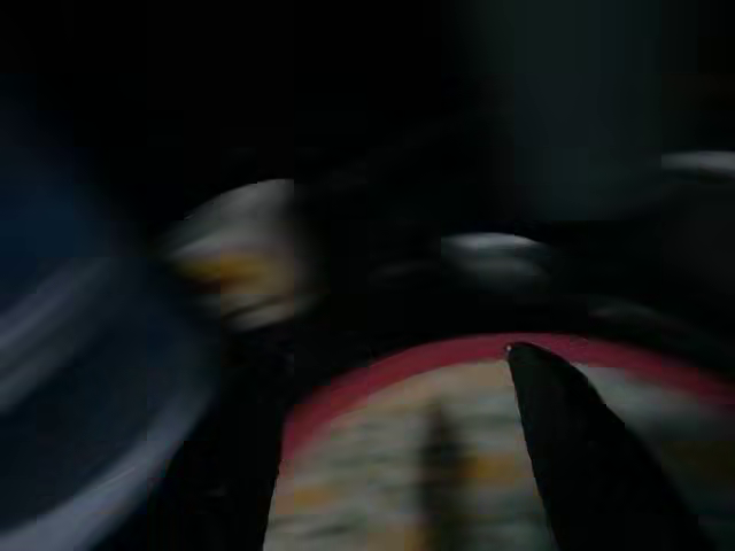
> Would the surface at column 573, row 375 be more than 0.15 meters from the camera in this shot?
no
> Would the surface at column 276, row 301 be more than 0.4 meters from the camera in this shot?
no
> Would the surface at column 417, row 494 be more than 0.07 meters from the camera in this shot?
yes
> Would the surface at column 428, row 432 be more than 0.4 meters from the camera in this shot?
no
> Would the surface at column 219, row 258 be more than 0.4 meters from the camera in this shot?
no
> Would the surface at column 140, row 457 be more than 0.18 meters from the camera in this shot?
yes
